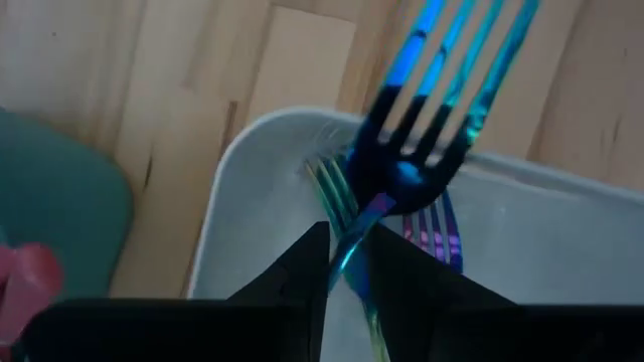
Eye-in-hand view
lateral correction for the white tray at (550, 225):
Right
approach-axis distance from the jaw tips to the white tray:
39 millimetres
